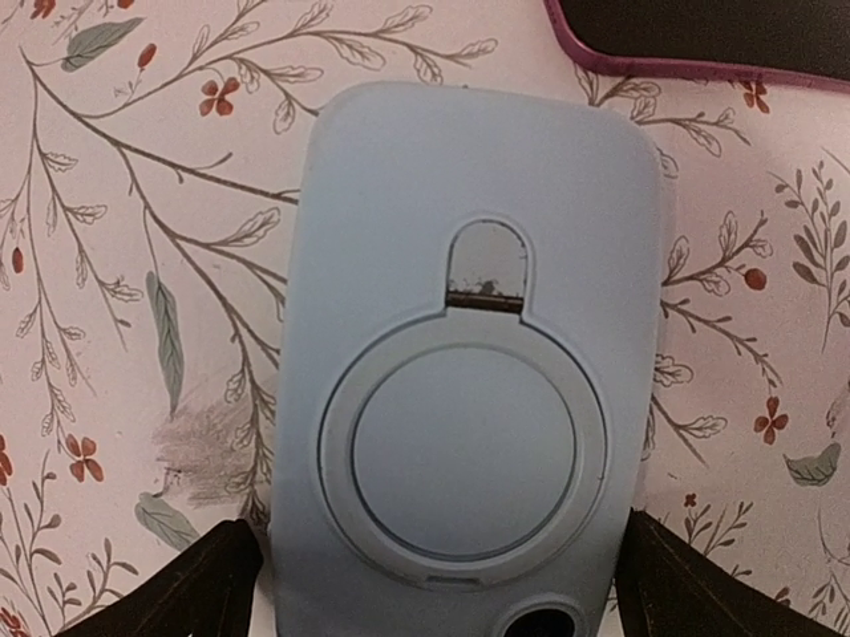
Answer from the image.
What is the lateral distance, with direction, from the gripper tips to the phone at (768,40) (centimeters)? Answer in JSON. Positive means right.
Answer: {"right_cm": 9.9}
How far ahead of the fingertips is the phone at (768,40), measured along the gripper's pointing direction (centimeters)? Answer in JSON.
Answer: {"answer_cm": 5.2}
